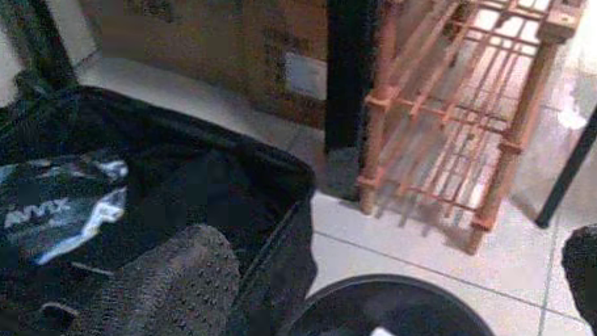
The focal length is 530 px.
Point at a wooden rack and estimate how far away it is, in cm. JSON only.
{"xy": [442, 145], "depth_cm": 106.5}
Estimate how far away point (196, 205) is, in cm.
71.1
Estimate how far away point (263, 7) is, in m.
0.914
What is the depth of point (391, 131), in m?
1.016
